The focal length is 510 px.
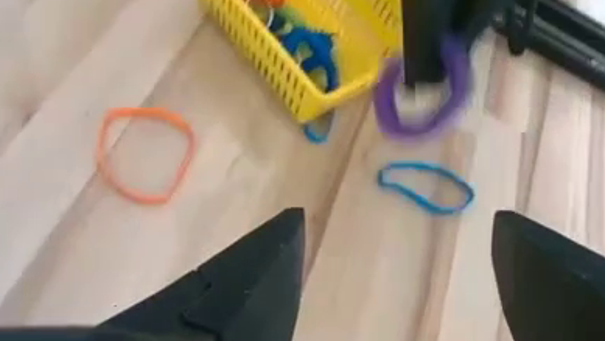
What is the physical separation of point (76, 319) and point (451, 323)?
219mm

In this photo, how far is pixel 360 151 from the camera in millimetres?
361

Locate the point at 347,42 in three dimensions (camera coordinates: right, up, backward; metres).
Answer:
(0.037, 0.103, -0.400)

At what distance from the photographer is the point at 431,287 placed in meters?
0.333

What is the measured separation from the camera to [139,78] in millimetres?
336

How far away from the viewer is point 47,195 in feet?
0.959

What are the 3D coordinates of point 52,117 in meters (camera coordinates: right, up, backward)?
(-0.145, 0.032, -0.310)

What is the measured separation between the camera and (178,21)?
0.363 meters

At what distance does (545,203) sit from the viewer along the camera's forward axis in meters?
0.391

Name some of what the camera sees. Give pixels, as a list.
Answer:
- blue band (426, 184)

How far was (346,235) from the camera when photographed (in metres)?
0.331

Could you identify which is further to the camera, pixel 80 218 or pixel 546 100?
pixel 546 100

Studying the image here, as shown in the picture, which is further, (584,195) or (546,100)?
(546,100)

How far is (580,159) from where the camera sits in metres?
0.424

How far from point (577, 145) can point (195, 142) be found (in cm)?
33.3

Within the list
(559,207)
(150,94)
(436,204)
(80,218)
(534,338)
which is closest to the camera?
(534,338)

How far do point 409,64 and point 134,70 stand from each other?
0.655 feet
